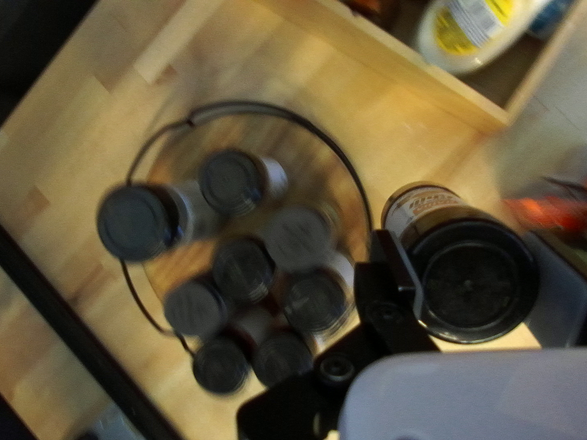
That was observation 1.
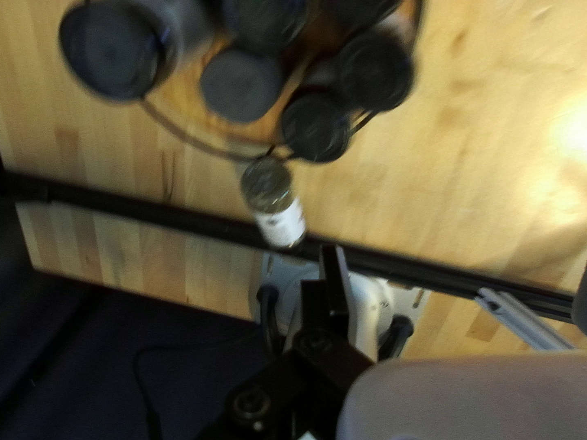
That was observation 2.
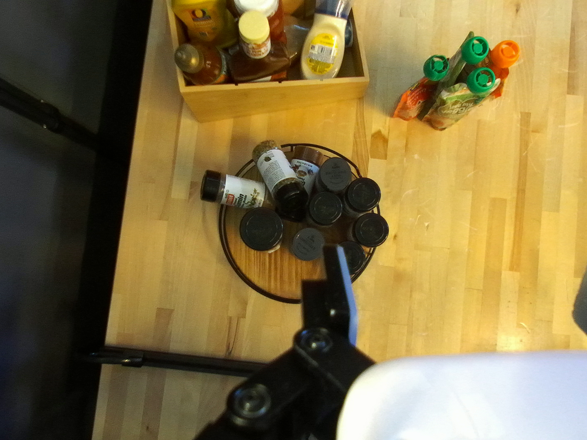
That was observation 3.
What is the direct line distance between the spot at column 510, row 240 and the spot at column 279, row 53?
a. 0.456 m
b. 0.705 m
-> a
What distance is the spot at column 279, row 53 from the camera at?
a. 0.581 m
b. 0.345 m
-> a
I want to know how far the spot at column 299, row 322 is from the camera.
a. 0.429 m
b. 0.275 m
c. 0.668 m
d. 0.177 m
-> c
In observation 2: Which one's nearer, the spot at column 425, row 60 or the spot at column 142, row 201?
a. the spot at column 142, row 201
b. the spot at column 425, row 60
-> b
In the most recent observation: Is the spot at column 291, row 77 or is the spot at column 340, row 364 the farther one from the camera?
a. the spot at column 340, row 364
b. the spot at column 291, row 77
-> b
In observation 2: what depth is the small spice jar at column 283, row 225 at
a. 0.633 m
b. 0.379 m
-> b
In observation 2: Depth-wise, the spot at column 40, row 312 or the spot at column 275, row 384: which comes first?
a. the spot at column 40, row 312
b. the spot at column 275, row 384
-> b
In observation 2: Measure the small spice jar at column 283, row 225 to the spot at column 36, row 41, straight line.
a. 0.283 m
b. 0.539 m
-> a
